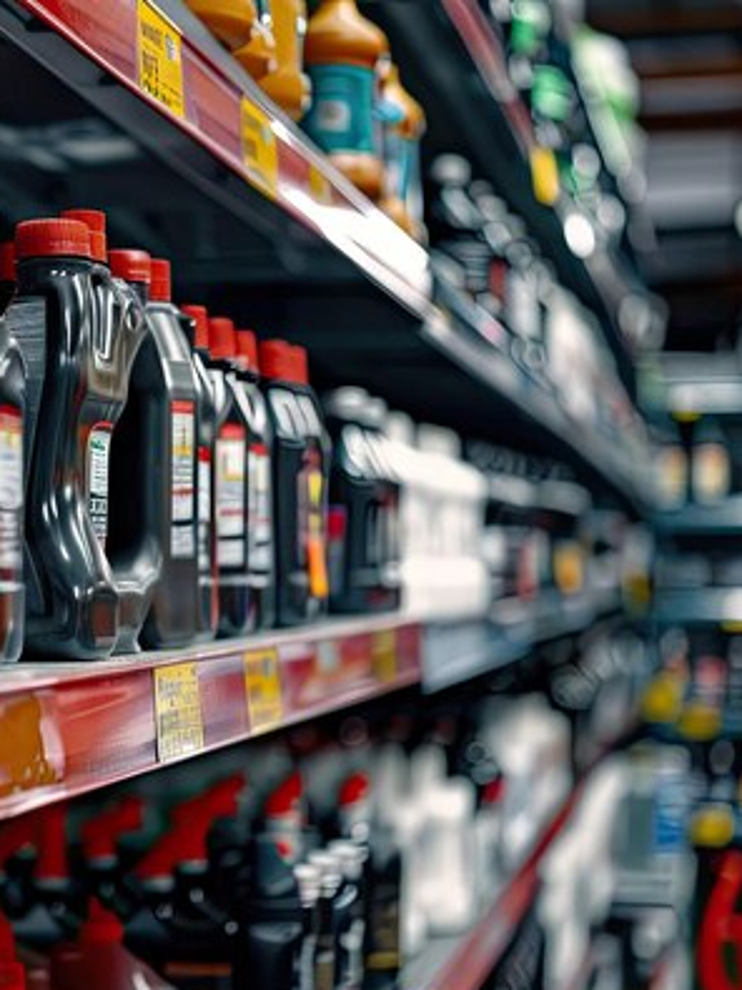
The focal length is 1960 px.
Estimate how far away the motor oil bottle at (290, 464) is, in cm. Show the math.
Edges: (290, 343), (306, 622)
Actual span ≈ 27.8 cm
Span in the image = sqrt((306 - 290)^2 + (622 - 343)^2) = 279 px
Distance = focal length * actual span / span in the image = 1960 * 27.8 / 279 = 195.3 cm
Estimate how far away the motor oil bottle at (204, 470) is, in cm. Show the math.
Edges: (195, 307), (214, 634)
Actual span ≈ 26.3 cm
Span in the image = sqrt((214 - 195)^2 + (634 - 307)^2) = 328 px
Distance = focal length * actual span / span in the image = 1960 * 26.3 / 328 = 157.2 cm
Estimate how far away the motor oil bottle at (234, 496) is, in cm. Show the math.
Edges: (230, 319), (241, 634)
Actual span ≈ 26.7 cm
Span in the image = sqrt((241 - 230)^2 + (634 - 319)^2) = 315 px
Distance = focal length * actual span / span in the image = 1960 * 26.7 / 315 = 166.1 cm
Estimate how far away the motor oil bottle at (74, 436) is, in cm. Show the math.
Edges: (71, 217), (71, 658)
Actual span ≈ 29.2 cm
Span in the image = 658 - 217 = 441 px
Distance = focal length * actual span / span in the image = 1960 * 29.2 / 441 = 129.8 cm
